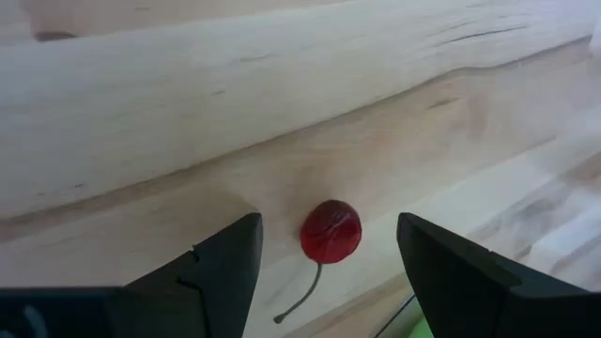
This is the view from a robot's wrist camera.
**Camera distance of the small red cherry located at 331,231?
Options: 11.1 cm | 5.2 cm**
11.1 cm

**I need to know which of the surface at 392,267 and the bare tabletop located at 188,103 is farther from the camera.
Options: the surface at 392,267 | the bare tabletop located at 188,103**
the surface at 392,267

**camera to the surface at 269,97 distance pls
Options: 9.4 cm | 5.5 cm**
9.4 cm

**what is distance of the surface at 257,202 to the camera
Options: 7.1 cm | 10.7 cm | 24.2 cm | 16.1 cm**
10.7 cm

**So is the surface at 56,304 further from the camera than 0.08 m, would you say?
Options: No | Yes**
No

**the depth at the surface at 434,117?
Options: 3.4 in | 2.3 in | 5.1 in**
5.1 in

